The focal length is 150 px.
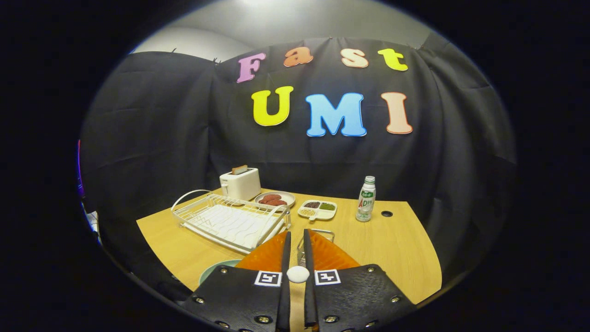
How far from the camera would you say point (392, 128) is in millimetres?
701

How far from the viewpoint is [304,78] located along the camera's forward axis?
2.541 ft

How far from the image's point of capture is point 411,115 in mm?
634

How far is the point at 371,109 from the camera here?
0.715 metres

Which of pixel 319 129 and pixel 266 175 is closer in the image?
pixel 319 129

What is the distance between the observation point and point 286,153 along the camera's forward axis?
93.3 centimetres

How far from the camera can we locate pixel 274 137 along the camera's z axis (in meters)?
0.929

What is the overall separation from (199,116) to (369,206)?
1308mm

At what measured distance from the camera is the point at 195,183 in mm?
994

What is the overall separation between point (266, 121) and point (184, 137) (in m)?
0.648

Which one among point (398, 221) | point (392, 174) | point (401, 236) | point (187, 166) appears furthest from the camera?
point (187, 166)

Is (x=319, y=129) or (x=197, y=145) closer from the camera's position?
(x=319, y=129)

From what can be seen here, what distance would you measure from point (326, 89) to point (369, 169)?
0.602 metres

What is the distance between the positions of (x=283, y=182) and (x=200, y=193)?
71.2 cm

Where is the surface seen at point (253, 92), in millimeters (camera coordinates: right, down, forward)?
(-330, -642, 894)

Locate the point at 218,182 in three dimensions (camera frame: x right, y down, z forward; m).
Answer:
(-0.671, 0.097, 1.120)

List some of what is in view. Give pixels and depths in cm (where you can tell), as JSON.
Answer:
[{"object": "wire basket", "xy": [301, 252]}, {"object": "spoon", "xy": [298, 274]}, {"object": "white toaster", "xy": [239, 183], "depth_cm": 67.4}, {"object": "small bottle", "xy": [366, 199], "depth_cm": 50.2}, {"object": "white wire dish rack", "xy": [230, 222]}, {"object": "pale green plate", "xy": [209, 271]}]

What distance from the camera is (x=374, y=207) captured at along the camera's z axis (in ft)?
2.118
